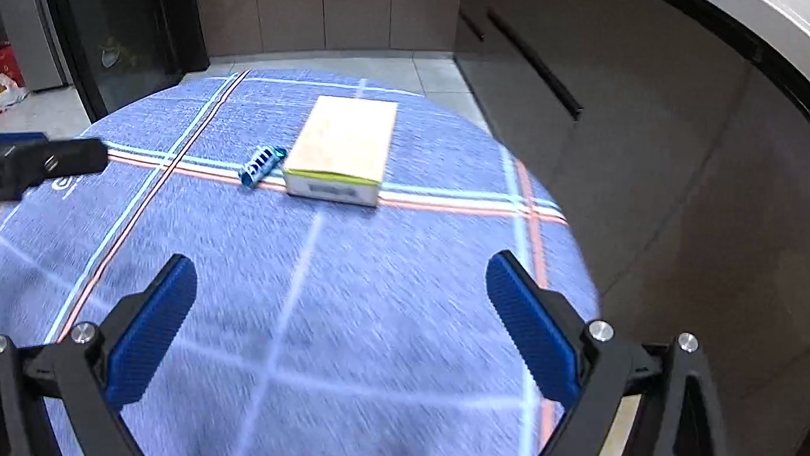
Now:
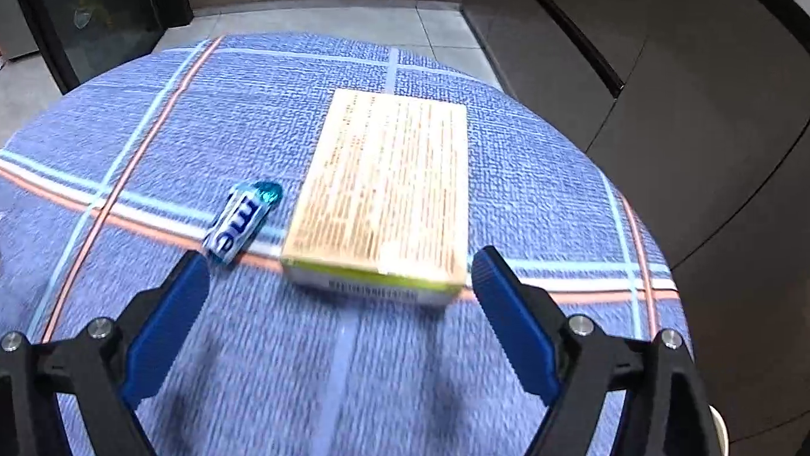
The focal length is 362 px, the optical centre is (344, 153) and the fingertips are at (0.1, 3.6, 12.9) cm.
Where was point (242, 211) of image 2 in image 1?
[263, 155]
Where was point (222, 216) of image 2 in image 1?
[251, 158]
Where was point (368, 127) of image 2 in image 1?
[335, 113]
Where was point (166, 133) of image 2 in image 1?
[212, 125]
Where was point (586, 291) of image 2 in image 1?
[474, 208]
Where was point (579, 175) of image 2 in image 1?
[482, 147]
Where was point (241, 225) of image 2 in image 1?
[262, 162]
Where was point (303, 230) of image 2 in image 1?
[296, 154]
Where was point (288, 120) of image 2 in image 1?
[292, 118]
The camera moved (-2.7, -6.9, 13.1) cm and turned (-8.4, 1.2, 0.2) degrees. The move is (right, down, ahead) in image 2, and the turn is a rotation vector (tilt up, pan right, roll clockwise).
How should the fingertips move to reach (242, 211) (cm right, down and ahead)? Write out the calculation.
Same point in image 1: (263, 155)
Lens distortion: small
Corrected for the turn = (263, 155) rotated by (8.4, -1.2, -0.2) degrees = (254, 102)
Shift in y = 102 - 211 = -109 px
Pixels from centre = 102 - 153 = -51 px
Depth = (focal length * move down - pixels from centre * move ahead) / shift = (362 * (-6.9) - (-51) * 13.1) / (-109) = (-2497.8 - (-668.1)) / (-109) = -1829.7 / (-109) = 16.8 cm
Right of the camera ~ -4.9 cm
Down from the camera ~ 2.8 cm
From the fingertips = (right, down, depth) - fingertips = (-4.9, 2.8, 16.8) - (0.1, 3.6, 12.9) = (-5.0, -0.8, 3.9) cm
Between the fingers? no
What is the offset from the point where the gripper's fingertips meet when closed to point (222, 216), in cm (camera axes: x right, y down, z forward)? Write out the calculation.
Same point in image 1: (251, 158)
Lens distortion: small
Corrected for the turn = (251, 158) rotated by (8.4, -1.2, -0.2) degrees = (242, 105)
Shift in y = 105 - 216 = -111 px
Pixels from centre = 105 - 153 = -48 px
Depth = (focal length * move down - pixels from centre * move ahead) / shift = (362 * (-6.9) - (-48) * 13.1) / (-111) = (-2497.8 - (-628.8)) / (-111) = -1869 / (-111) = 16.8 cm
Right of the camera ~ -5.9 cm
Down from the camera ~ 3.1 cm
From the fingertips = (right, down, depth) - fingertips = (-5.9, 3.1, 16.8) - (0.1, 3.6, 12.9) = (-6.0, -0.5, 3.9) cm
Between the fingers? no
